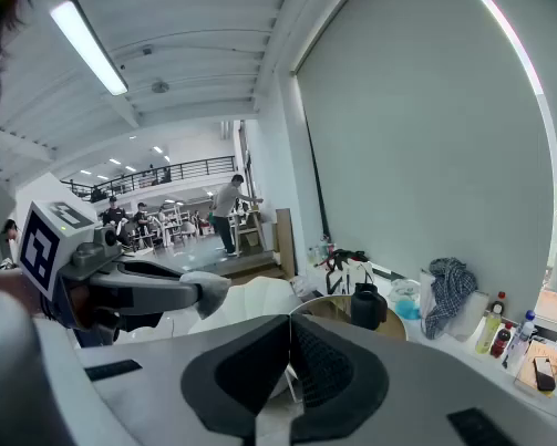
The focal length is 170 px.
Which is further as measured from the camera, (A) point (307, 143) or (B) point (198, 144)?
(B) point (198, 144)

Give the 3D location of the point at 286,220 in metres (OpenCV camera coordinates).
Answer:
(0.103, -0.031, 2.224)

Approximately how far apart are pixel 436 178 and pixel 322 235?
1269mm

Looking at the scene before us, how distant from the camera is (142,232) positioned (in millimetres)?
4951

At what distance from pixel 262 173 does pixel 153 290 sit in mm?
3066

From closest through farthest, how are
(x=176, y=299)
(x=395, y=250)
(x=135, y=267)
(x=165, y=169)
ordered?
(x=176, y=299)
(x=135, y=267)
(x=395, y=250)
(x=165, y=169)

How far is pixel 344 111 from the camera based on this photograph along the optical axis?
112.1 cm

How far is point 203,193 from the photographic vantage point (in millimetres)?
6275

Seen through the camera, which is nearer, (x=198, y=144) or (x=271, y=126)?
(x=271, y=126)

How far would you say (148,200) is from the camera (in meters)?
5.711

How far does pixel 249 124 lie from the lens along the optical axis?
344.5 cm

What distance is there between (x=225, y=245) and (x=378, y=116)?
2.827 meters

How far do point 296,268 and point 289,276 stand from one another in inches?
8.07

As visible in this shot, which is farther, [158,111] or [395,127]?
[158,111]

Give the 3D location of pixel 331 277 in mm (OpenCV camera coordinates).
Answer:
(459, 469, 1354)

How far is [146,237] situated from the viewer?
15.983 feet

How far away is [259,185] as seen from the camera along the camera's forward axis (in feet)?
11.436

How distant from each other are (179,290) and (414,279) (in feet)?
3.720

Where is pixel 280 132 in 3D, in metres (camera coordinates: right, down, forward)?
(0.016, -1.065, 1.846)

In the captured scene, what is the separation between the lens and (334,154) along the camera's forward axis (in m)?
1.377

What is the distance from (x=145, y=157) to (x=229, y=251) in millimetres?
6189

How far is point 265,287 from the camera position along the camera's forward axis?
1267 millimetres

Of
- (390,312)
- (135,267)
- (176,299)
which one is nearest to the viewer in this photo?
(176,299)
